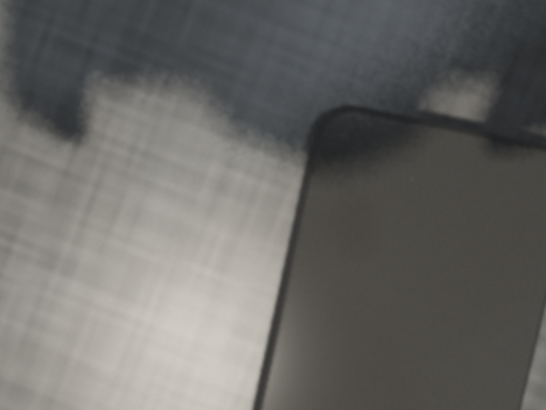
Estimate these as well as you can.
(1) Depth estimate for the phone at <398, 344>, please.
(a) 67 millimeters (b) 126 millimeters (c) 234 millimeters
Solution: c
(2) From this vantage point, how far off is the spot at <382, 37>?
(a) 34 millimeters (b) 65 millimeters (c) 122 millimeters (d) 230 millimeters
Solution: d
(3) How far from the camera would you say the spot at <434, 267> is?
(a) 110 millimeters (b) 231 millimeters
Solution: b
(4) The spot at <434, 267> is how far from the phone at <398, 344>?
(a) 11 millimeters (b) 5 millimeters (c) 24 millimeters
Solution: c
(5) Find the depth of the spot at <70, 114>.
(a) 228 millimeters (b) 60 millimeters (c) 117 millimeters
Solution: a
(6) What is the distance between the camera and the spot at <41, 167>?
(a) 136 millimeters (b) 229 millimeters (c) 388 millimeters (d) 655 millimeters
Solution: b
